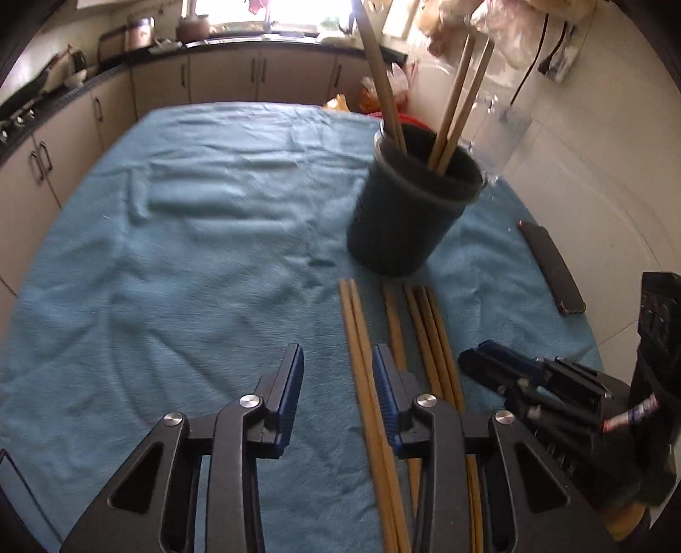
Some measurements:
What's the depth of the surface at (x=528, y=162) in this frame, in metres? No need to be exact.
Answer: 0.46 metres
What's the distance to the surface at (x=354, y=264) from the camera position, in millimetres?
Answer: 212 millimetres
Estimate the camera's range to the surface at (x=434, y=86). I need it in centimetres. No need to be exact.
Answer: 77 centimetres
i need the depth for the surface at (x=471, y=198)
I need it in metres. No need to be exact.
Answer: 0.15 metres
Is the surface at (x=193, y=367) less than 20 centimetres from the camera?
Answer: yes
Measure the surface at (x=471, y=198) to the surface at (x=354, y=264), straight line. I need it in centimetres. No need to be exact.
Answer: 11 centimetres
